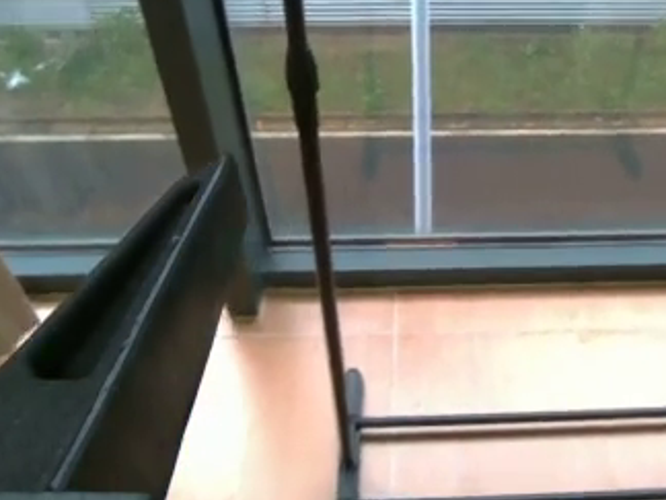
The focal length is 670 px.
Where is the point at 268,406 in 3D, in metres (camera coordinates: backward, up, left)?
(-1.398, -0.309, 0.121)

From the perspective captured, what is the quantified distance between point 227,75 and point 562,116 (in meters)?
0.656

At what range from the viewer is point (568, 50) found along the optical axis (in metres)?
1.194

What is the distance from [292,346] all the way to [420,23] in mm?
730

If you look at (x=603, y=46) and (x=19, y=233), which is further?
(x=19, y=233)

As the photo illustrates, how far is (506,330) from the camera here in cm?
146.1

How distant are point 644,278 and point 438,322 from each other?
0.505 meters

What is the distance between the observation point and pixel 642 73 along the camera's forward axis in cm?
120.4

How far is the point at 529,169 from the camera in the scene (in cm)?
141.0

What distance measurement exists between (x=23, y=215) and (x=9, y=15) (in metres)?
0.498

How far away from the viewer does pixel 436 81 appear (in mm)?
1287

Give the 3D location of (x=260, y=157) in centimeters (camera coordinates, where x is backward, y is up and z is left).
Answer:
(-146.9, 20.0, 14.9)

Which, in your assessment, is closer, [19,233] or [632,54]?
[632,54]

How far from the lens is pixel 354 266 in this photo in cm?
156.7

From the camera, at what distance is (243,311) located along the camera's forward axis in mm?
1561

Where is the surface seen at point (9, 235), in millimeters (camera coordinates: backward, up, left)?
(-1677, 38, 728)

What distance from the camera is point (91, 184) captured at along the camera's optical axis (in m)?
1.552

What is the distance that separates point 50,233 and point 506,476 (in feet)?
3.775

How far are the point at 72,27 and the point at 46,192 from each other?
0.423 metres

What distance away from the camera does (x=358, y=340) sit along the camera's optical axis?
58.63 inches
